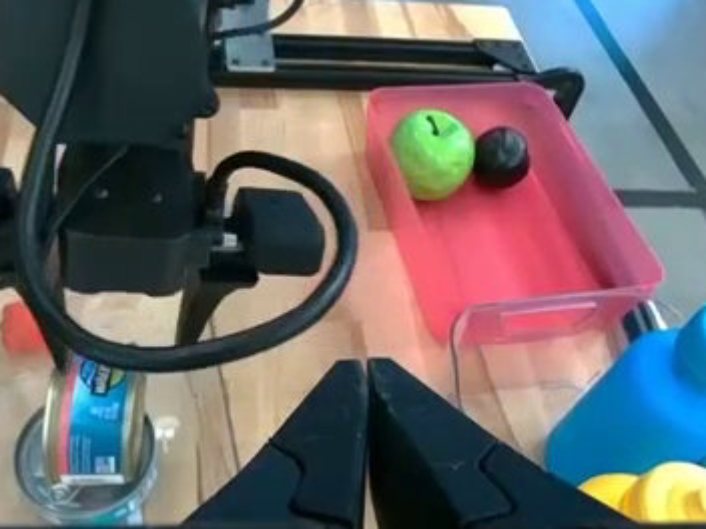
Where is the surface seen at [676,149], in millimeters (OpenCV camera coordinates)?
(1056, -377, 2198)

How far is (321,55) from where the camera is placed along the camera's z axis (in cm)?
73.4

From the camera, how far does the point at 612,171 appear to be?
2068mm

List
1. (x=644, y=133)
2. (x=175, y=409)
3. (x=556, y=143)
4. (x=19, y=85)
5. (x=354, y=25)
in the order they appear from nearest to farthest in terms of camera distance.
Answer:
(x=19, y=85), (x=175, y=409), (x=556, y=143), (x=354, y=25), (x=644, y=133)

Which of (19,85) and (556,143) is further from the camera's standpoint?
(556,143)

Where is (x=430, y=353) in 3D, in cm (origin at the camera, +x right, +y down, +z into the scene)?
(6.1, 7.1, 52.5)

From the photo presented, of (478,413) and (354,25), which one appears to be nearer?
(478,413)

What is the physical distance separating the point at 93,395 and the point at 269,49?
477 millimetres

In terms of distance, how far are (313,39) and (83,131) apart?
1.935 ft

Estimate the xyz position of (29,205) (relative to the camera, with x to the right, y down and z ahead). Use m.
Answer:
(-0.099, -0.018, 0.194)

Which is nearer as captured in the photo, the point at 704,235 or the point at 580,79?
the point at 580,79

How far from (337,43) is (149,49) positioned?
1.926ft

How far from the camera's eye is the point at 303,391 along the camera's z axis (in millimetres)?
485

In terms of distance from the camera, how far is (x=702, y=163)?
2171mm

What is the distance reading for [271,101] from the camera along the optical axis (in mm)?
693

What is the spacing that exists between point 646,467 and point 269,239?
270 mm

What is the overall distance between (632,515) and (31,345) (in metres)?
0.395

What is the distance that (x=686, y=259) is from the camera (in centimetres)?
186.9

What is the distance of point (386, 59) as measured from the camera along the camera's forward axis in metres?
0.752

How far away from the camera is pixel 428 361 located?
52.0 cm

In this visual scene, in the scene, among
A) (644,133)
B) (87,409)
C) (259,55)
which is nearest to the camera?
(87,409)

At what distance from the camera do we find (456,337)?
476mm
